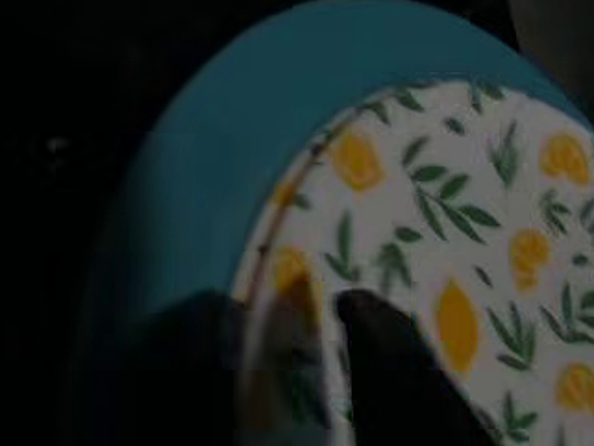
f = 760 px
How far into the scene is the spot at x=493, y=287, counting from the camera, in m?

~0.160 m.

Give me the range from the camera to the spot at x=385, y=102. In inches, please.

~5.9 in.

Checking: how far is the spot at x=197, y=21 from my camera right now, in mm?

~165 mm.

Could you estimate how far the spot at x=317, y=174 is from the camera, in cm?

~13.3 cm.

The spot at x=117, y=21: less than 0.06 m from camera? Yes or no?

No.

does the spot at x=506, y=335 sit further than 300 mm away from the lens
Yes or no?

No.

